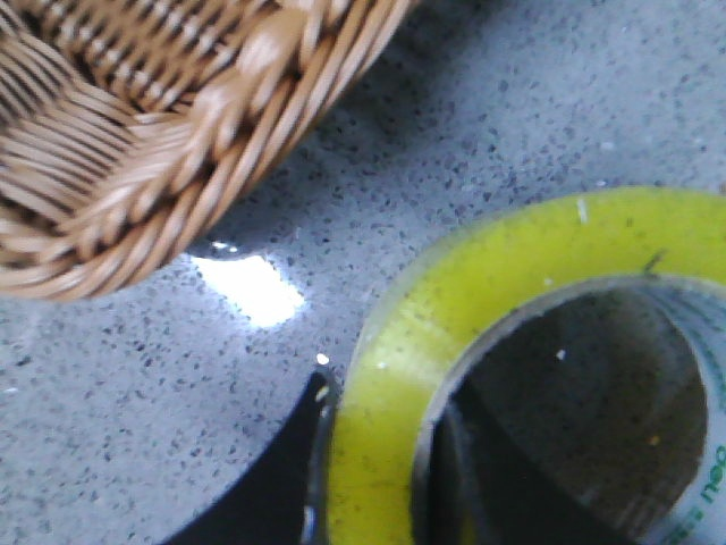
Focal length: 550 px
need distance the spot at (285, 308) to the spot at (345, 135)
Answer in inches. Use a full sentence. The real-world distance between the spot at (285, 308) and the spot at (345, 135) is approximately 2 in.
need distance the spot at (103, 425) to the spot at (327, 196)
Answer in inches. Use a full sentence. The real-world distance between the spot at (103, 425) and the spot at (327, 196) is approximately 4 in.
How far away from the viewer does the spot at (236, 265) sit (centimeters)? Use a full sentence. In camera coordinates, the spot at (236, 265) has a depth of 17 cm.
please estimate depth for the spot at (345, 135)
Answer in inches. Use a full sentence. The distance from the camera to the spot at (345, 135) is 7 in.
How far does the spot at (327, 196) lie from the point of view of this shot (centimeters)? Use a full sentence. From the viewpoint of this photo, the spot at (327, 196) is 17 cm away.
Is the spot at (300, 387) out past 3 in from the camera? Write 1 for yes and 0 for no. 1
